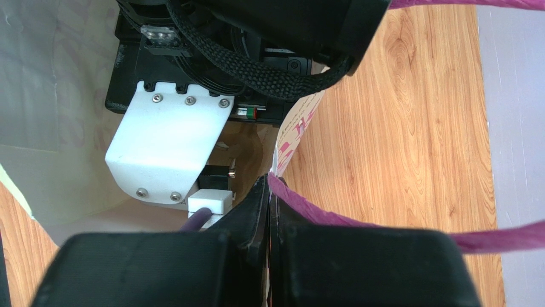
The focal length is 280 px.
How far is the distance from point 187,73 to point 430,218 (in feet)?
1.448

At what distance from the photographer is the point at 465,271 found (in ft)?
0.103

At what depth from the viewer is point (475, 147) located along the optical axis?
45.5 cm

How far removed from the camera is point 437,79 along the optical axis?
0.439m

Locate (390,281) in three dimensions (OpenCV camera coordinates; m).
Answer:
(0.013, 0.014, 0.030)

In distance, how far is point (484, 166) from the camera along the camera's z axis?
1.505ft

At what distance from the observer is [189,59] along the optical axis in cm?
14.8

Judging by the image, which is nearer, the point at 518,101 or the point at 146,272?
the point at 146,272

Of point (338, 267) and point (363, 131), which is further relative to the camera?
point (363, 131)

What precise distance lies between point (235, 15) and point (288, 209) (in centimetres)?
6.6

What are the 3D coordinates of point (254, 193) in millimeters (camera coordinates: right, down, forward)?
(-6, 18, 118)

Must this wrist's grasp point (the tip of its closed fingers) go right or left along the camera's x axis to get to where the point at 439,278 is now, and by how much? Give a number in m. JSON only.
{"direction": "right", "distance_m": 0.020}

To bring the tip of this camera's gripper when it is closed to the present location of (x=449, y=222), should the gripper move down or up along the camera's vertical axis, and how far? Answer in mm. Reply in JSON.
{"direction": "down", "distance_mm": 98}

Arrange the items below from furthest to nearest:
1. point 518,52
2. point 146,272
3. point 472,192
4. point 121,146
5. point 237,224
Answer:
point 472,192 > point 518,52 > point 121,146 > point 237,224 > point 146,272

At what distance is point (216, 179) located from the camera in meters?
0.157

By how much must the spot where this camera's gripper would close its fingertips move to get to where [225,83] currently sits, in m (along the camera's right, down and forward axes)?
(-0.024, -0.057, 0.009)

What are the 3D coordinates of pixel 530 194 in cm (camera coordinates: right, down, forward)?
(39.4, 6.3, 41.0)

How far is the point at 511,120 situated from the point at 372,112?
22.1 cm

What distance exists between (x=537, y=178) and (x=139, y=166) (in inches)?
20.75

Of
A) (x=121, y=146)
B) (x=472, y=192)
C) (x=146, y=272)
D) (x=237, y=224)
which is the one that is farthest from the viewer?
(x=472, y=192)

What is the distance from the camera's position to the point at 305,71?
176 millimetres

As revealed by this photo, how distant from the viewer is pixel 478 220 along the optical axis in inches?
17.98

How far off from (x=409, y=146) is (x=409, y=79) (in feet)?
0.342

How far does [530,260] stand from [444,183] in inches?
6.62

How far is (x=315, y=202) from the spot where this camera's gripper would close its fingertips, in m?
0.261

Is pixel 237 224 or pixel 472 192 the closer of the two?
pixel 237 224

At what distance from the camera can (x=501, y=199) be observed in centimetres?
45.3
